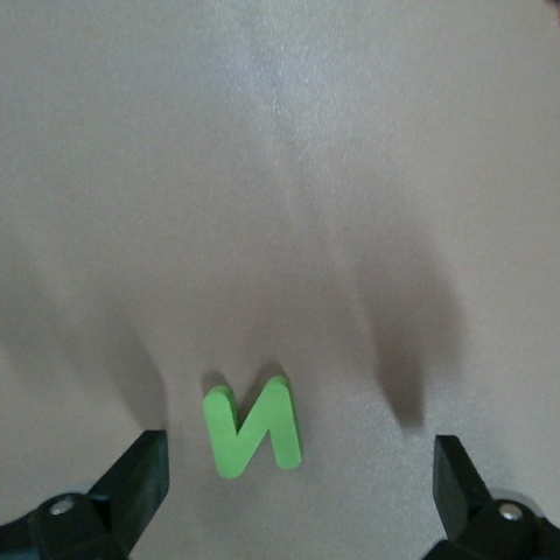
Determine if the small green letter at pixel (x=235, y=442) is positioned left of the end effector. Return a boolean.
True
